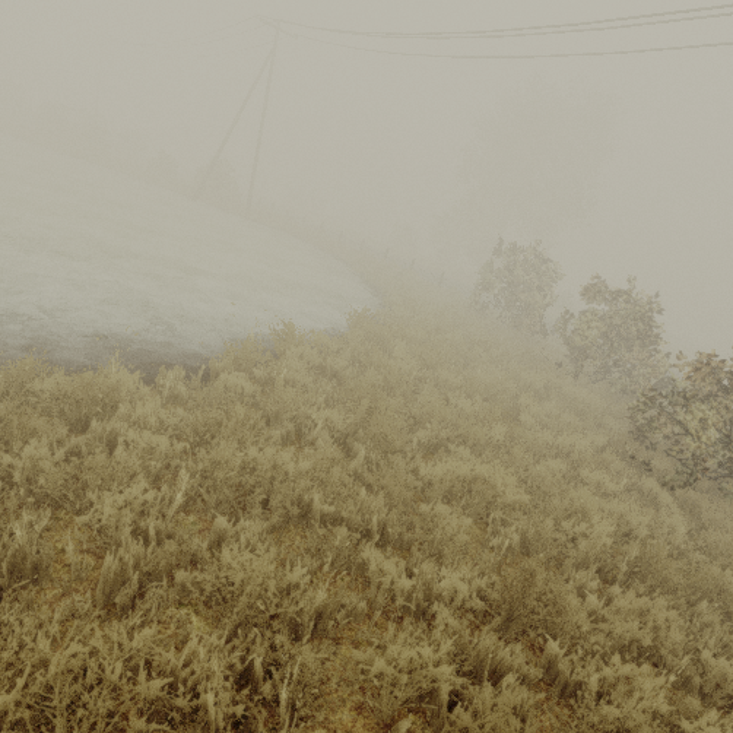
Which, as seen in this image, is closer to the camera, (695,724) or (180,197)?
(695,724)

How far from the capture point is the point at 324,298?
15.8 metres

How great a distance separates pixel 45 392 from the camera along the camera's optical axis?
14.2 ft

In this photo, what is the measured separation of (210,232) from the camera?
73.5 ft

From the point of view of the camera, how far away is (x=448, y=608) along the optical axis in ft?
11.5

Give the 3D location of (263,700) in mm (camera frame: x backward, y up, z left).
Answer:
(-2912, -2037, 616)

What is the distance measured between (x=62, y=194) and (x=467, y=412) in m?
19.9

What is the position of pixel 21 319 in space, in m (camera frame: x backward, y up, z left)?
(-7.27, 0.70, 5.04)

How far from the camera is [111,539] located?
3568 mm

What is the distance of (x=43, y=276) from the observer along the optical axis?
31.3 ft

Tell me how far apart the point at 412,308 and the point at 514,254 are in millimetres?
5859

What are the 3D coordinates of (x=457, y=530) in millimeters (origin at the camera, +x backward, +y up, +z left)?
(-4496, -1597, -904)

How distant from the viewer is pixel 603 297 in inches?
493

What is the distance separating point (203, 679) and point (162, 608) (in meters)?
0.91

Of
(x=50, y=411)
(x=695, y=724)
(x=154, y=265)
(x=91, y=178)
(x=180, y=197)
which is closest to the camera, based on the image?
(x=695, y=724)

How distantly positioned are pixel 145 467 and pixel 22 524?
111 centimetres

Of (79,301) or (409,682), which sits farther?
(79,301)

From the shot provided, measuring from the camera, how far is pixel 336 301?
15.9m

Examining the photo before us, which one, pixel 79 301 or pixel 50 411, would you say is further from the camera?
pixel 79 301

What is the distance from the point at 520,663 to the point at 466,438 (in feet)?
11.3

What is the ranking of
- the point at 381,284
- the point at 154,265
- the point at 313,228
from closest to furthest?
the point at 154,265 → the point at 381,284 → the point at 313,228
